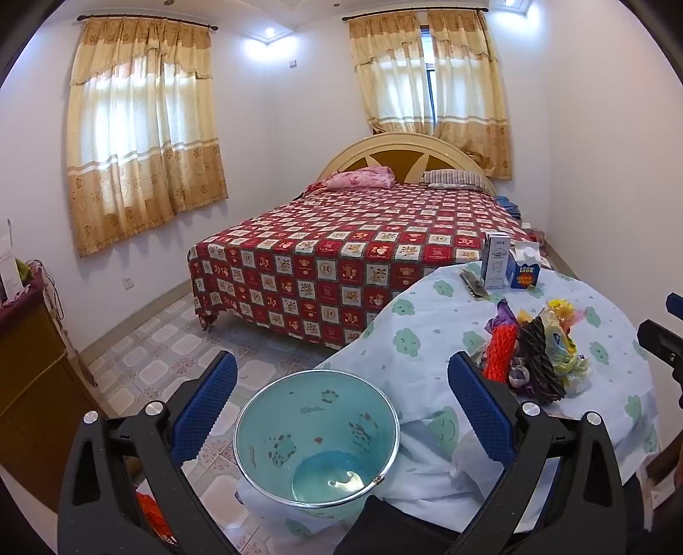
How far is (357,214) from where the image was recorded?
140.3cm

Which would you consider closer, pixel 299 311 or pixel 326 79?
pixel 299 311

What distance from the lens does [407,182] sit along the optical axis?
8.440 ft

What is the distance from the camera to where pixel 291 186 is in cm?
314.3

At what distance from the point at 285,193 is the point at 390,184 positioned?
1495 millimetres

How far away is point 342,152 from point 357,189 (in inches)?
28.18

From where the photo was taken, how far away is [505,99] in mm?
1777

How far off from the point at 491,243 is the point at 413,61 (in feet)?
8.769

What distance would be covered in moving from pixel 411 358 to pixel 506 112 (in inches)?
109.45

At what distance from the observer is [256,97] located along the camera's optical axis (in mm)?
2456

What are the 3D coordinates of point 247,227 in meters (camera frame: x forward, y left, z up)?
(1.415, 0.537, 0.302)

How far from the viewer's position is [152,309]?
5.774 feet

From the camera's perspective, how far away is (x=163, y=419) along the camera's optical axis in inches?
2.46

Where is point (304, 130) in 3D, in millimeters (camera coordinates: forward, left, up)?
(2772, 455, 1803)

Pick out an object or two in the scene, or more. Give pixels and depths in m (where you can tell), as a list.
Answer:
- wooden cabinet (30,363)
- empty teal bin (316,440): 0.449 m

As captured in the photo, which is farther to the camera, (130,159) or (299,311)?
(130,159)

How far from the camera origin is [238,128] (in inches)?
92.29

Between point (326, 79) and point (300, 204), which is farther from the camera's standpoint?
point (326, 79)
